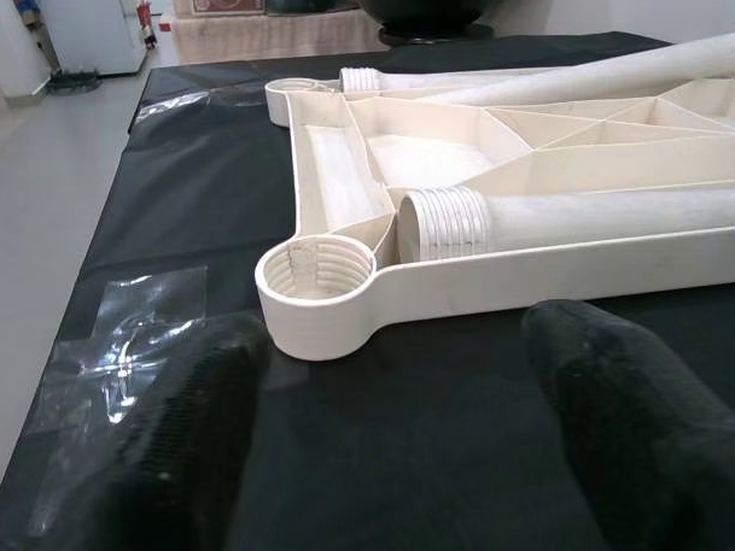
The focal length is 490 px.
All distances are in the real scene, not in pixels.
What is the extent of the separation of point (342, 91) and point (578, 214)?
316 mm

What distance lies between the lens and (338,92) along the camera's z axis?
49.8cm

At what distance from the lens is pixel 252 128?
0.509m

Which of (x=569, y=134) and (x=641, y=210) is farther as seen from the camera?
(x=569, y=134)

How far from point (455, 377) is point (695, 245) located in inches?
5.61

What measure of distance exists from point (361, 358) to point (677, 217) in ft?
0.602

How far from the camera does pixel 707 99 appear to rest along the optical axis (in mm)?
483

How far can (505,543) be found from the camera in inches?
6.50

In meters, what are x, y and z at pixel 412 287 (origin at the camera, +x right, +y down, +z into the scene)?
(0.021, 0.006, 0.235)

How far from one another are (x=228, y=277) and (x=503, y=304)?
158 mm

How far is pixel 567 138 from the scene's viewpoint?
0.403 meters

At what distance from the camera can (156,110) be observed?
22.41 inches

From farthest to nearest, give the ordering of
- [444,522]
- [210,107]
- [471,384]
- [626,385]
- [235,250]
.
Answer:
[210,107], [235,250], [471,384], [444,522], [626,385]

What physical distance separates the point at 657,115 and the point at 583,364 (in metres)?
0.491

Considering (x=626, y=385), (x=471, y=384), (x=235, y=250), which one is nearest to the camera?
(x=626, y=385)

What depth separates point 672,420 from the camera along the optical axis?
0.204 feet

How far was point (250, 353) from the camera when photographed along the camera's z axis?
8.8 cm

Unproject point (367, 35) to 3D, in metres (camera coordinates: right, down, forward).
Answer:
(0.000, -0.647, 1.336)

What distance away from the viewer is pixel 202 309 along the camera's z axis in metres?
0.271

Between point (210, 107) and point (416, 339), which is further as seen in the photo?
point (210, 107)

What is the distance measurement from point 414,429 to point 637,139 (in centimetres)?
34.8

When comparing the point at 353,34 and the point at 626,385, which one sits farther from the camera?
the point at 353,34

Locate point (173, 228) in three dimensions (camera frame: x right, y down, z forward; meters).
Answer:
(-0.135, -0.032, 0.345)
